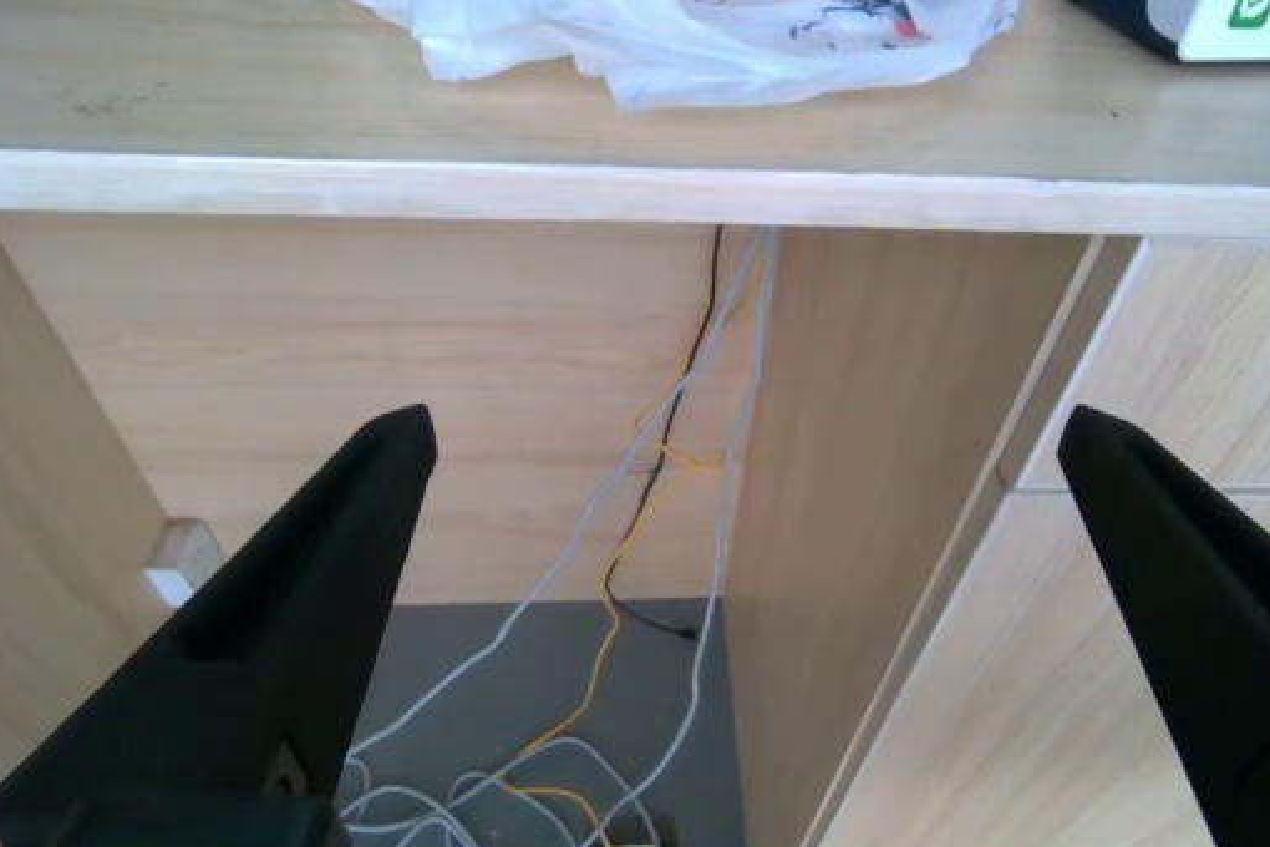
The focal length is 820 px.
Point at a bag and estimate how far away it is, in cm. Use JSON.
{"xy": [681, 51], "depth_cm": 24.3}
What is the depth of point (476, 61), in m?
0.27
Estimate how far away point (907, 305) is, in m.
0.48
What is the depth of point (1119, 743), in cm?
57.2
